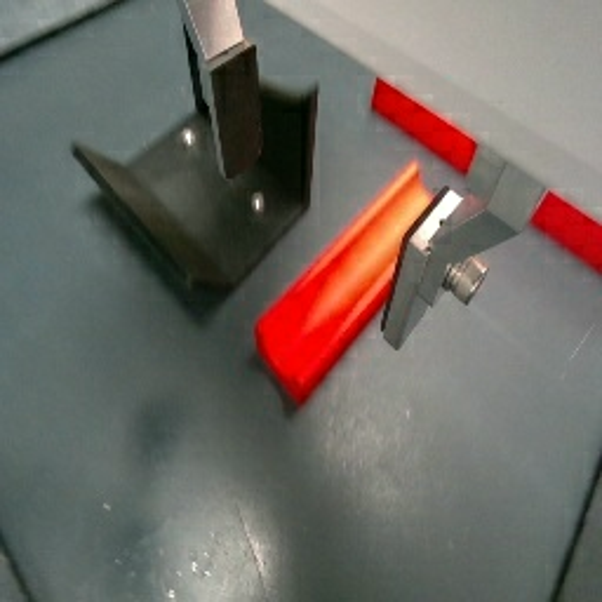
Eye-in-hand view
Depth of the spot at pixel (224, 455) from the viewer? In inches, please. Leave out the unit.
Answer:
7.6
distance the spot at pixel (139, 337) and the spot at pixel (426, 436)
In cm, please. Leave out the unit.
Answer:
17.2
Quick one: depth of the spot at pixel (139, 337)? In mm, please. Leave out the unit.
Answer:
221
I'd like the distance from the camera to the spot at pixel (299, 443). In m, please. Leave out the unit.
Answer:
0.198
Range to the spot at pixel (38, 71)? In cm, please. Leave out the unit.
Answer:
32.7
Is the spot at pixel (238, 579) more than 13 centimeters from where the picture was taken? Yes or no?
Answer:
Yes
